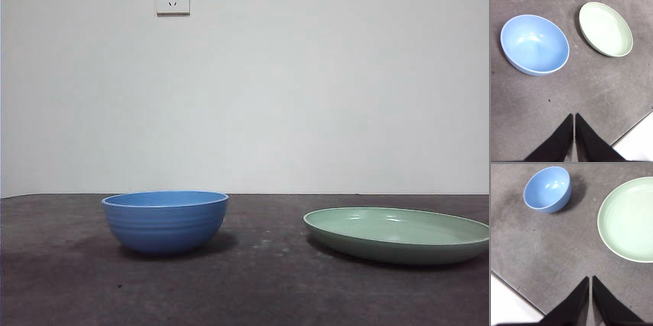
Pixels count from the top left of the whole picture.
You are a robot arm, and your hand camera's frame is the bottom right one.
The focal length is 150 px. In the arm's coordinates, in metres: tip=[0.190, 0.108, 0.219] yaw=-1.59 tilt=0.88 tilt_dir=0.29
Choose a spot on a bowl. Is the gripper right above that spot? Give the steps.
Bowl: pixel (548, 188)
Where the gripper would land: (624, 303)
Offset right in the picture ≈ -0.188 m
Offset up in the picture ≈ 0.314 m
Picture right, in the arm's axes = (cos(yaw), sin(yaw)) = (cos(-1.59), sin(-1.59)) = (-0.019, -1.000)
Picture up, in the arm's axes = (-sin(yaw), cos(yaw)) = (1.000, -0.019)
Move = offset right · picture right + offset up · picture up = -0.188 · (-0.019, -1.000) + 0.314 · (1.000, -0.019) = (0.318, 0.182) m
Goal = tip + move = (0.190, 0.108) + (0.318, 0.182) = (0.508, 0.290) m
Length of the move = √(0.318² + 0.182²) = 0.366 m
Lined up (within 0.02 m)? 0.366 ≥ 0.02, so no
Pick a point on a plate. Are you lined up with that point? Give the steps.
Plate: pixel (647, 218)
Where the gripper would land: (624, 303)
Offset right in the picture ≈ 0.065 m
Offset up in the picture ≈ 0.170 m
Picture right, in the arm's axes = (cos(yaw), sin(yaw)) = (cos(-1.59), sin(-1.59)) = (-0.019, -1.000)
Picture up, in the arm's axes = (-sin(yaw), cos(yaw)) = (1.000, -0.019)
Move = offset right · picture right + offset up · picture up = 0.065 · (-0.019, -1.000) + 0.170 · (1.000, -0.019) = (0.169, -0.068) m
Goal = tip + move = (0.190, 0.108) + (0.169, -0.068) = (0.359, 0.040) m
Length of the move = √(0.169² + (-0.068)²) = 0.182 m
Lined up (within 0.02 m)? 0.182 ≥ 0.02, so no
